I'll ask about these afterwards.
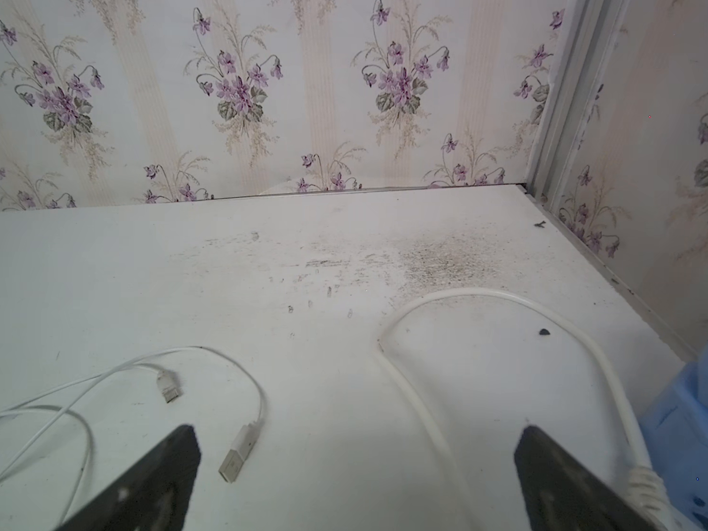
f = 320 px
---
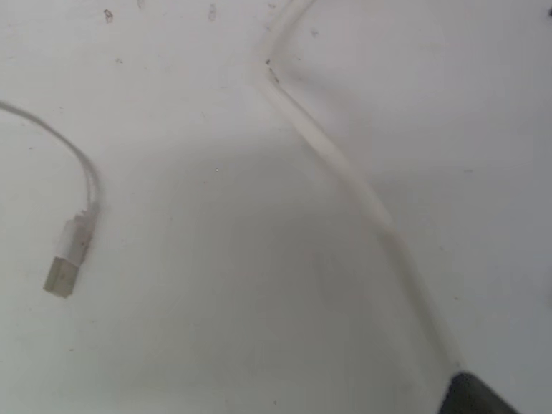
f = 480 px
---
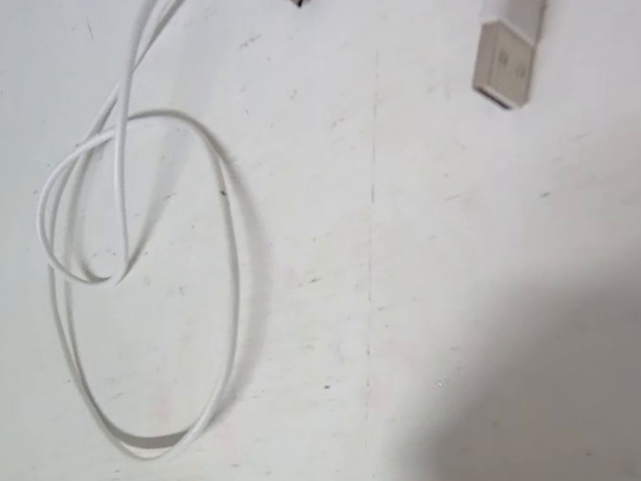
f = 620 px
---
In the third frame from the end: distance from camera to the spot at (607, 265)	15.4 inches
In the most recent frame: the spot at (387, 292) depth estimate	5.7 inches
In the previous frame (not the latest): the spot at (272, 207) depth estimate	8.1 inches
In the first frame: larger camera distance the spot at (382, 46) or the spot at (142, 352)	the spot at (382, 46)
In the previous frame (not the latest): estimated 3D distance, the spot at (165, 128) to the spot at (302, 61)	2.8 inches
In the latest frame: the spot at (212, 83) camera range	7.8 inches
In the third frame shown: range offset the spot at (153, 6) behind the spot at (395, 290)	3.2 inches
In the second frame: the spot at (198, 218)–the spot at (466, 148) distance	4.5 inches
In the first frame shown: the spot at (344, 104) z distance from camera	17.3 inches
